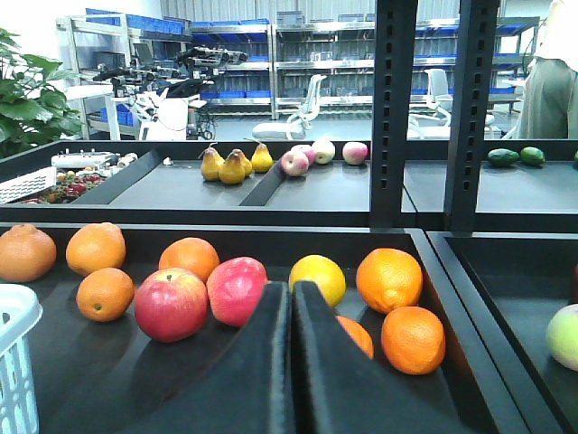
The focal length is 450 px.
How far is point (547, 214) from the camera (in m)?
0.82
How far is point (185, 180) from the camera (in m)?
1.34
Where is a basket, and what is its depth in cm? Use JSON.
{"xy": [21, 309], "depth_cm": 39.8}
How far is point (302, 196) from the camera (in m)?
1.18
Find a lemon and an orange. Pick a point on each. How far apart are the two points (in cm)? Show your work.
Lemon: at (318, 268), depth ≈ 62.8 cm
Orange: at (27, 248), depth ≈ 73.9 cm
Difference across the image ≈ 47.0 cm
Depth difference = 73.9 − 62.8 = 11.1 cm
Distance = √(difference across the image² + depth difference²) = √(47.0² + 11.1²) = 48.3 cm
